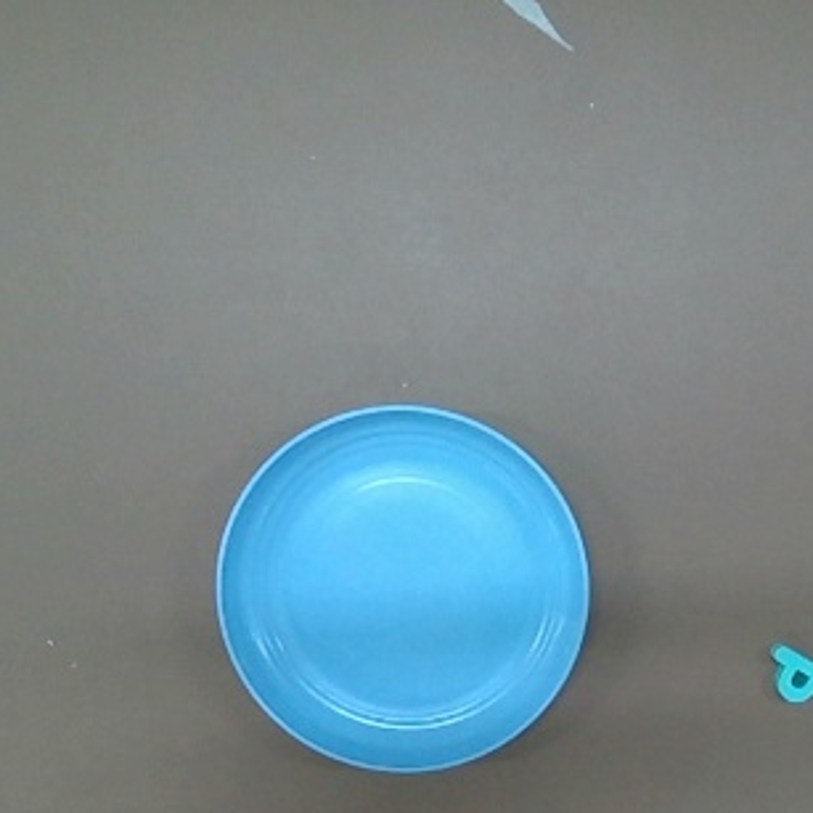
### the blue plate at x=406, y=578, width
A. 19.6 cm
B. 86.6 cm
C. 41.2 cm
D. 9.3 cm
A

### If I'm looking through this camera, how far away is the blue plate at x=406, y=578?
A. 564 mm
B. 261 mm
A

